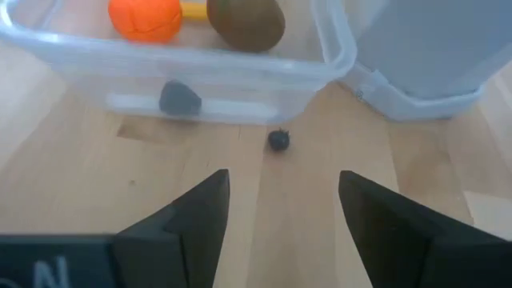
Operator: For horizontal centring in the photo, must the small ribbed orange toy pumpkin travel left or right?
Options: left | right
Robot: right
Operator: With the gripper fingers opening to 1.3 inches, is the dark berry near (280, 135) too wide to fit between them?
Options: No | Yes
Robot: No
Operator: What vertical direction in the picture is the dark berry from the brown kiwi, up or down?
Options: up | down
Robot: down
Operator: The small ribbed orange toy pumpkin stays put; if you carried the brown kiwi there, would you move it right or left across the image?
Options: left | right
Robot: left
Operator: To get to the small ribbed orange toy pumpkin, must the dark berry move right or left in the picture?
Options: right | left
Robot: left
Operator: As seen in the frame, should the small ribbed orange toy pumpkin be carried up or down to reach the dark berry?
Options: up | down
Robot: down
